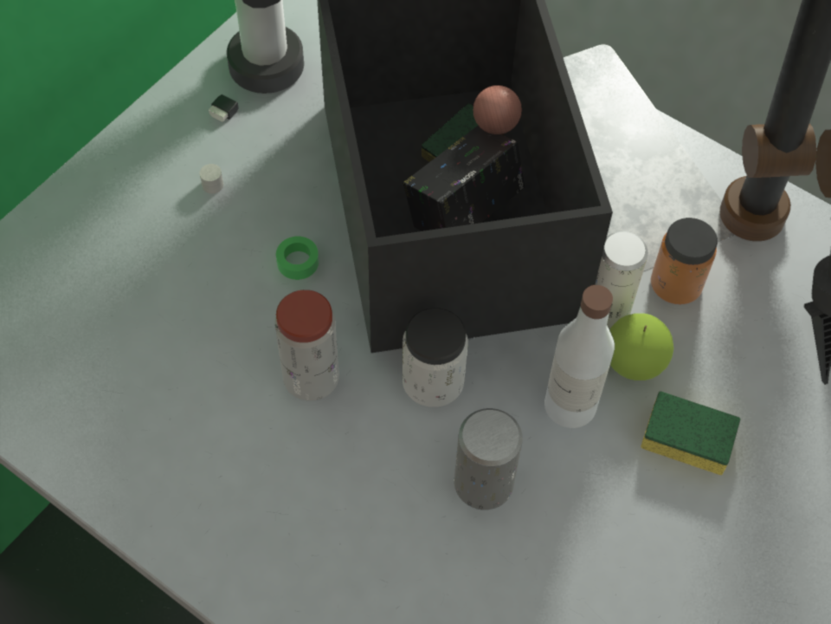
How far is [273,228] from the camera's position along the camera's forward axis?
5.268 ft

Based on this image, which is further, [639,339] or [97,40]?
[97,40]

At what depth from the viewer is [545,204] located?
1620 millimetres

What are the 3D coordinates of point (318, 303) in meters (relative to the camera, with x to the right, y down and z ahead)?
(-0.104, -0.009, 1.378)

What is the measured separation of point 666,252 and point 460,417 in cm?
30.5

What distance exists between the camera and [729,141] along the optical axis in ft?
7.262

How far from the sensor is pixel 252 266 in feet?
5.169

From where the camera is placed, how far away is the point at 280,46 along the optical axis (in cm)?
168.7

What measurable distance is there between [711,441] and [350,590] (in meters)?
0.427

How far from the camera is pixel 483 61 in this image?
167.5 cm

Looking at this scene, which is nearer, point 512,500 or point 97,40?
point 512,500

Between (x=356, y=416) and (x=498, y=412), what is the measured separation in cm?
20.2

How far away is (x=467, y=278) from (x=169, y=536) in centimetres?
42.7

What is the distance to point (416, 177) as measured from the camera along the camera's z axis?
1.509 m

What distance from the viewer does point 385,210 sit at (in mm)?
1618

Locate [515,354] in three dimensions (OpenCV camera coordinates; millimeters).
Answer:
(117, 49, 1517)

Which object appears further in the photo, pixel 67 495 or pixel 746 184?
pixel 746 184
